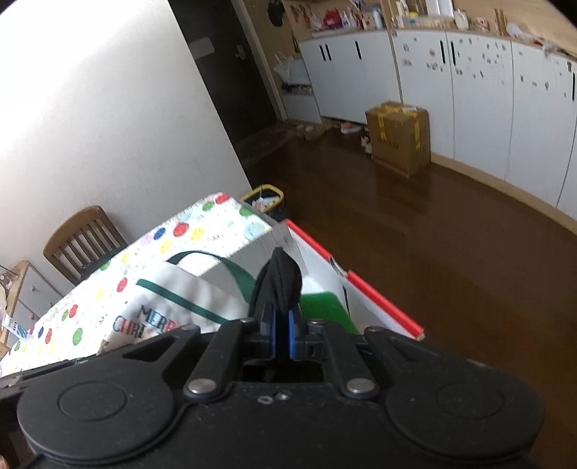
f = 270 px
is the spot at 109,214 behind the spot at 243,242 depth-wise Yes.
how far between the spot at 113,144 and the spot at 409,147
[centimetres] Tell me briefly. Looks like 164.8 cm.
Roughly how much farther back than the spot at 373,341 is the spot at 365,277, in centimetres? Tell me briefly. Around 112.5 cm deeper.
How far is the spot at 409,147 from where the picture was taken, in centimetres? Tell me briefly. It's roughly 146.8 cm from the lens.
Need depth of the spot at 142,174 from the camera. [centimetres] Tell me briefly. Roughly 112.6 cm from the viewpoint.
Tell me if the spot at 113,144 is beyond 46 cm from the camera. Yes.
